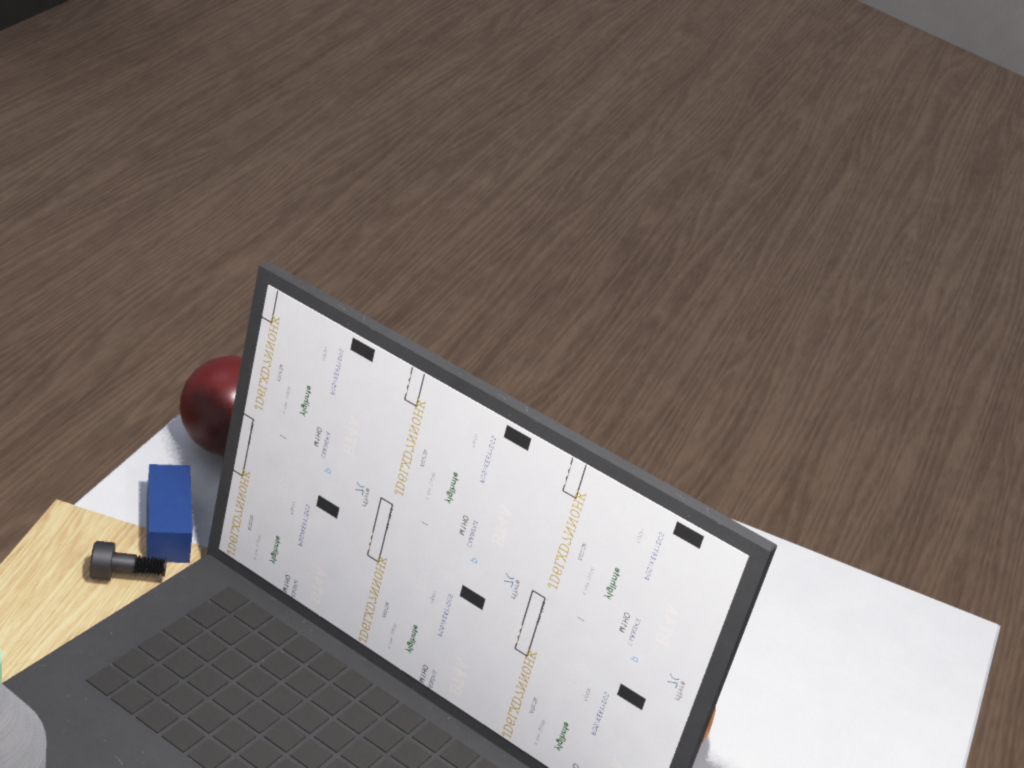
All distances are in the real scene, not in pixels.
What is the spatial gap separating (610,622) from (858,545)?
1.412 metres

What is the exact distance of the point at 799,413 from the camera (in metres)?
2.429

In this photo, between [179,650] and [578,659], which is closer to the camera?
[578,659]

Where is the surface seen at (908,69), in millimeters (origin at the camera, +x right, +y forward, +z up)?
(893, 3706, 708)

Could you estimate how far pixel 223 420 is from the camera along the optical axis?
3.463 ft

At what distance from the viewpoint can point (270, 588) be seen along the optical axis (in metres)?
0.973

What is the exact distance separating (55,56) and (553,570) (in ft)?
7.826

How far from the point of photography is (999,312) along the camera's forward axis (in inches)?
110.63

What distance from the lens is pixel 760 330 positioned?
2.611 metres

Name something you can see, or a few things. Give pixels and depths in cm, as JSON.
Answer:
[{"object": "block", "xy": [169, 512], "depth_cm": 100.2}]

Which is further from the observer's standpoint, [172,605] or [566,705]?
[172,605]

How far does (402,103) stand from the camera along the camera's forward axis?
10.077 ft

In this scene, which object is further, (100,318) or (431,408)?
(100,318)

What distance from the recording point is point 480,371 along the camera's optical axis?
236.8 centimetres

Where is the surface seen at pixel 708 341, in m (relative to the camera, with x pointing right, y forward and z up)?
(0.305, 2.554, 0.066)

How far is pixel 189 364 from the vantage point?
88.63 inches

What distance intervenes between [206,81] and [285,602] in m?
2.181

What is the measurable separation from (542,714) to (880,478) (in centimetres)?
153.1
